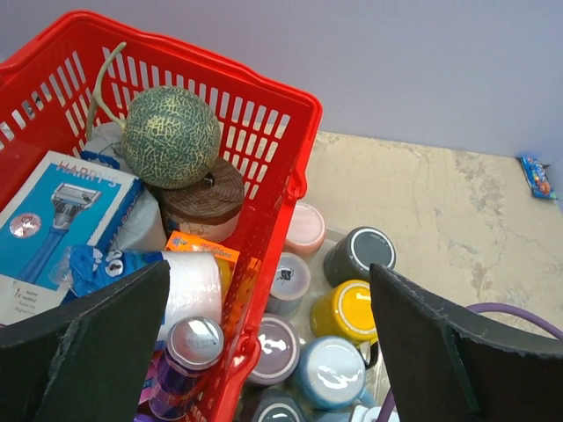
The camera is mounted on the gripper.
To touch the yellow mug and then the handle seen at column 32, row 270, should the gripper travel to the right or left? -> left
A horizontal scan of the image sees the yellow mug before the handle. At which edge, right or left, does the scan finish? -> left
